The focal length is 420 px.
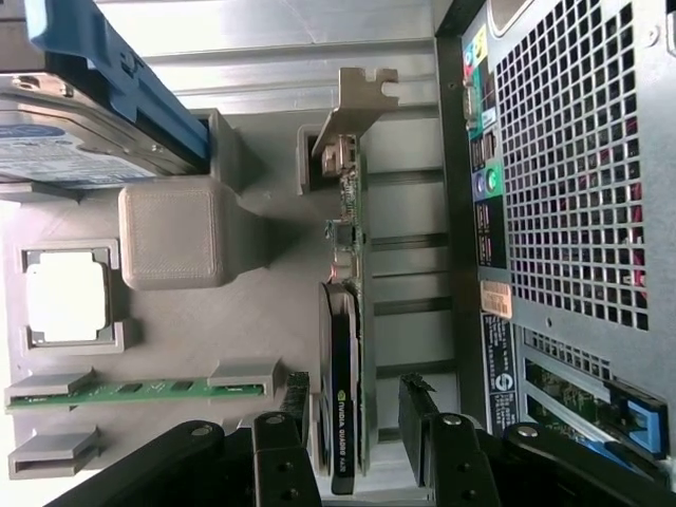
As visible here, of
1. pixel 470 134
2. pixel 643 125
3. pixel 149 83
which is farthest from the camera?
pixel 470 134

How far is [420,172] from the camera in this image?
0.837 feet

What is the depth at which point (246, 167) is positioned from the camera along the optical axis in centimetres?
24.7

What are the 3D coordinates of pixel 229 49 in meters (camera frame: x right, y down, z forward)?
(-0.065, -0.127, 0.250)

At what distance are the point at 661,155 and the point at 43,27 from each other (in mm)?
149

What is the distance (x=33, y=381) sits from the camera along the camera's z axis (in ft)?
0.751

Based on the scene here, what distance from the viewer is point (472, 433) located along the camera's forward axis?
3.78 inches

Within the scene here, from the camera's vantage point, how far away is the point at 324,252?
25.0cm

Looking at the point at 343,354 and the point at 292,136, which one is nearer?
the point at 343,354

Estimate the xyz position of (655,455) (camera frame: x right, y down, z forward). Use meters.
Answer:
(0.088, 0.054, 0.113)

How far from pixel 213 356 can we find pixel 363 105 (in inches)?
7.11

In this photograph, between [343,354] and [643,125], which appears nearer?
[643,125]

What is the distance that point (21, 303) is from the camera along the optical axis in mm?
243

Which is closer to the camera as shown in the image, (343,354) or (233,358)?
(343,354)

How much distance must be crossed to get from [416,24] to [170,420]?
28.3cm

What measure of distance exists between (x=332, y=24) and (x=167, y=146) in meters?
0.146

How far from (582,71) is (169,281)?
14.5cm

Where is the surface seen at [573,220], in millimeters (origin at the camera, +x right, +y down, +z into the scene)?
(85, -14, 149)

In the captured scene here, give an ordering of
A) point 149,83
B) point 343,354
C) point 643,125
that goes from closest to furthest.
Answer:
point 643,125 → point 149,83 → point 343,354

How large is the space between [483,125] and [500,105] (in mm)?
20

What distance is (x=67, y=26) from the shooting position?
0.091 m

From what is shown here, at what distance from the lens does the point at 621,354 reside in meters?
0.127

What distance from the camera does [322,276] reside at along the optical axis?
25.1cm
